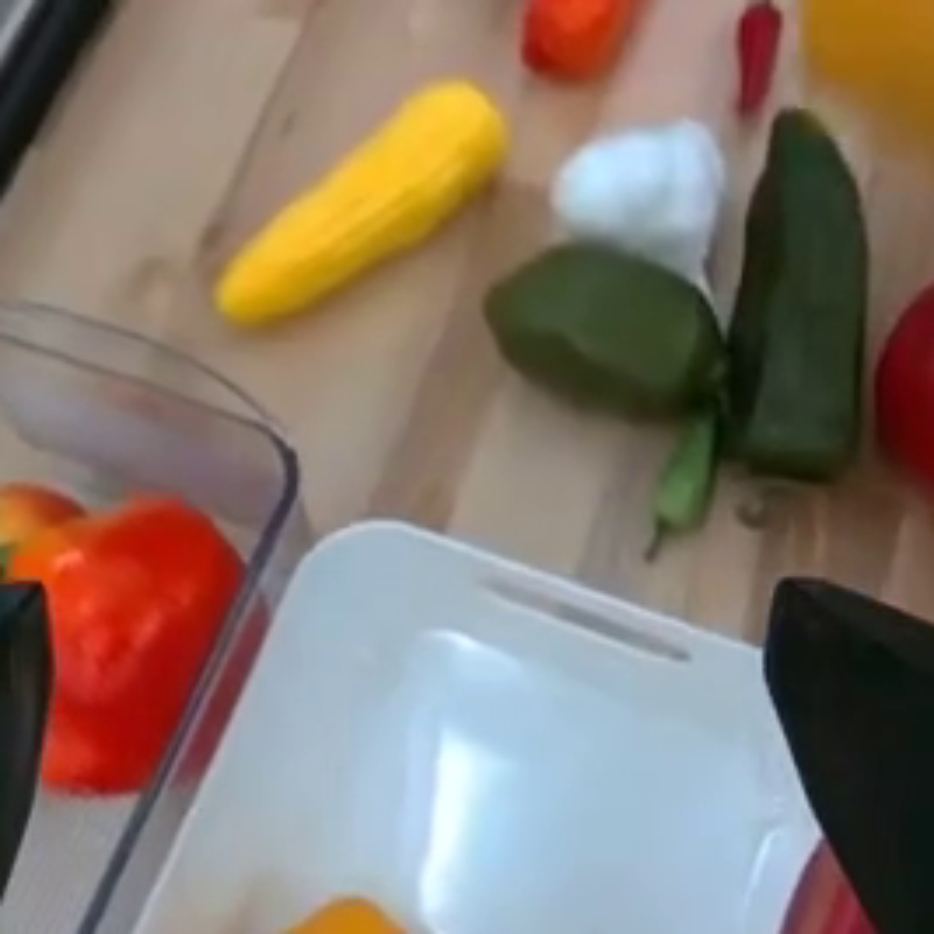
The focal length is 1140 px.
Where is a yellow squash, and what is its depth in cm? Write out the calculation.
Position in the image: (414, 173)
Endpoints: (241, 324), (491, 105)
Apparent span = √((491 − 241)² + (324 − 105)²) = 332 px
Actual span ≈ 11.6 cm
Depth = focal length × actual span / apparent span = 1140 × 11.6 / 332 = 39.8 cm
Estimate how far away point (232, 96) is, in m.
0.47
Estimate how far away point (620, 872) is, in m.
0.32
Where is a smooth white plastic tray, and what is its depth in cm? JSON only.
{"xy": [498, 764], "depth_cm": 33.7}
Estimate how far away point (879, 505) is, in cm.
34.5
